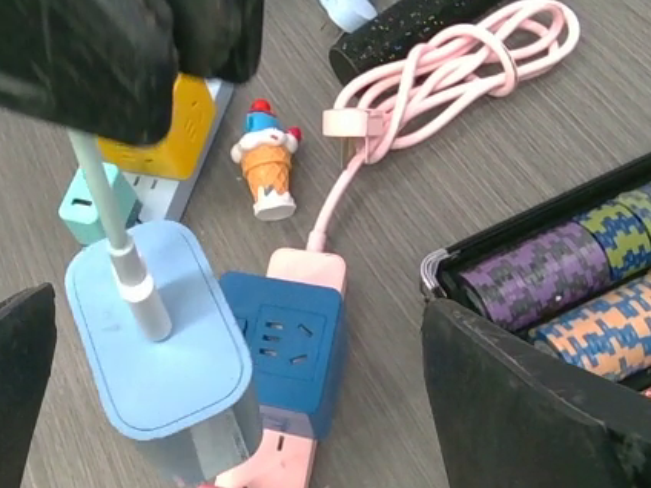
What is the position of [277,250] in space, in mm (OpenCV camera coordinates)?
(-32, 4, 417)

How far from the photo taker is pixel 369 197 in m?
0.429

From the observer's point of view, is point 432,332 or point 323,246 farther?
point 323,246

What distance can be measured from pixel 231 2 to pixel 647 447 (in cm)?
6.1

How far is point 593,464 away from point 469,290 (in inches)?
10.97

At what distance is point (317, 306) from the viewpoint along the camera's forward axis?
30.4cm

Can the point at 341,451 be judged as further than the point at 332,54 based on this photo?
No

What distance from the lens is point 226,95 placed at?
18.42 inches

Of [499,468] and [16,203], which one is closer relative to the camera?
[499,468]

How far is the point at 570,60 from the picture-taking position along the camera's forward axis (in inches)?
18.40

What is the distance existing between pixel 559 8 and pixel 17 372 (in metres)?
0.427

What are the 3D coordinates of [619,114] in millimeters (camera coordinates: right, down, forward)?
(185, -83, 444)

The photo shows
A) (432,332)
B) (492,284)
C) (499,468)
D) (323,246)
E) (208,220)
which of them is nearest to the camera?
(499,468)

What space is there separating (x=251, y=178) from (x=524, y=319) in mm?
179

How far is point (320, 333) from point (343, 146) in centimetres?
16.8

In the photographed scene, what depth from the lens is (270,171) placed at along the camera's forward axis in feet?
1.346

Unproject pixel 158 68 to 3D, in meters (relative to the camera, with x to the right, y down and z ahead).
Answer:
(-0.016, -0.016, 0.060)

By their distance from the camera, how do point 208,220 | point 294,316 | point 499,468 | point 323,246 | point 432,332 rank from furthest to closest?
point 208,220, point 323,246, point 294,316, point 432,332, point 499,468

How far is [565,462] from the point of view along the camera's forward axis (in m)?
0.085

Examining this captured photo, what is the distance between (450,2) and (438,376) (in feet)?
1.237

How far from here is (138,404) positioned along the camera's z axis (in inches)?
4.50

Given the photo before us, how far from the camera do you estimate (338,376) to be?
33.3 cm

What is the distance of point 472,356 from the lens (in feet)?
0.388
